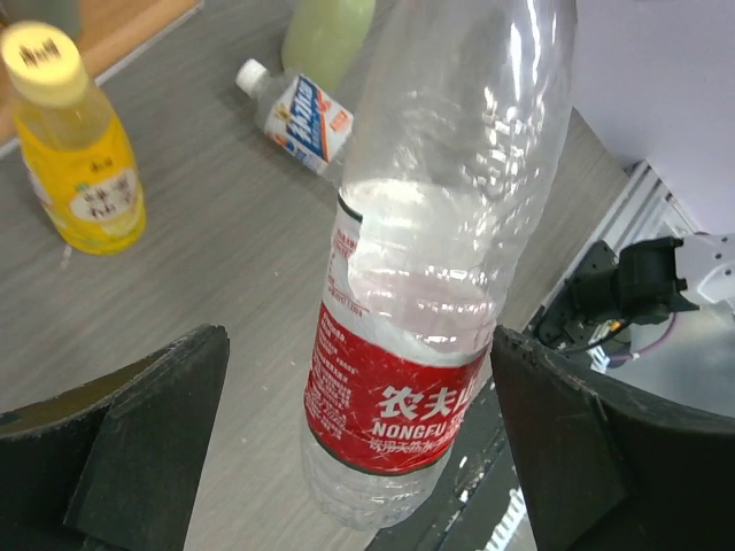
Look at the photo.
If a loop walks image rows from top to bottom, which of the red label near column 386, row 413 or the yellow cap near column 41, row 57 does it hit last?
The red label.

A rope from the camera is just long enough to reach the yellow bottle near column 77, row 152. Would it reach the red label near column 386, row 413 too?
Yes.

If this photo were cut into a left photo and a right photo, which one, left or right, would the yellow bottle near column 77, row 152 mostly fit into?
Left.

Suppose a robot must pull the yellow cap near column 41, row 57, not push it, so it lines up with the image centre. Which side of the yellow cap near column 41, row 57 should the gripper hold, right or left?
Right.

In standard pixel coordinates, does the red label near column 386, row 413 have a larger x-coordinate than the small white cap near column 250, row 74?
Yes.

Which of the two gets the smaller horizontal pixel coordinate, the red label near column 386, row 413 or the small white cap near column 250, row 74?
The small white cap.

